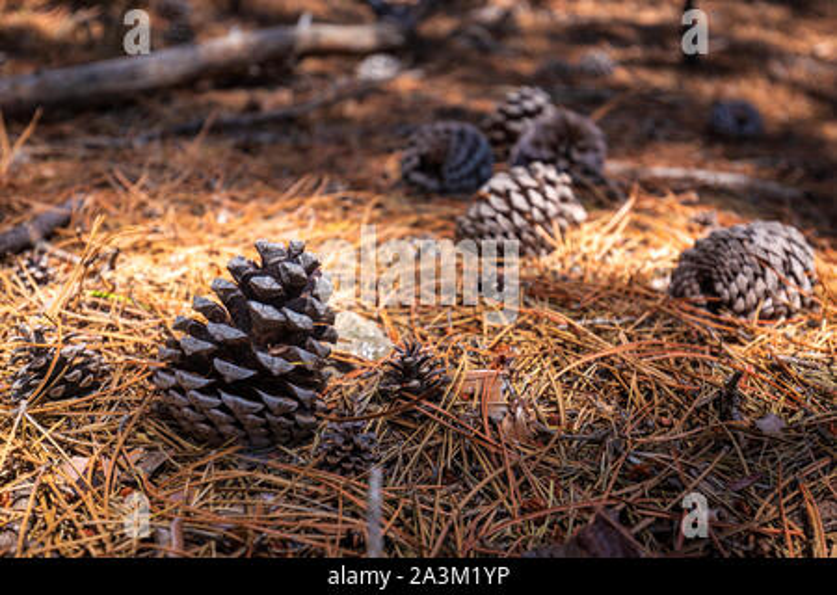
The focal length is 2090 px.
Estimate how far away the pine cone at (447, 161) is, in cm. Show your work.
Edges: (400, 158), (494, 158)
Physical span ≈ 6.6 cm
Span in the image = 494 - 400 = 94 px
Depth = focal length × physical span / span in the image = 2090 × 6.6 / 94 = 146.7 cm
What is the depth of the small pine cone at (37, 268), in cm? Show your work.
Edges: (15, 272), (53, 272)
Physical span ≈ 2.4 cm
Span in the image = 53 - 15 = 38 px
Depth = focal length × physical span / span in the image = 2090 × 2.4 / 38 = 132.0 cm
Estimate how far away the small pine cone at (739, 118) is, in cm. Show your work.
Edges: (708, 120), (763, 120)
Physical span ≈ 4.2 cm
Span in the image = 763 - 708 = 55 px
Depth = focal length × physical span / span in the image = 2090 × 4.2 / 55 = 159.6 cm
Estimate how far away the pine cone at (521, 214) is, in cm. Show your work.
Edges: (457, 218), (587, 218)
Physical span ≈ 8.5 cm
Span in the image = 587 - 457 = 130 px
Depth = focal length × physical span / span in the image = 2090 × 8.5 / 130 = 136.7 cm
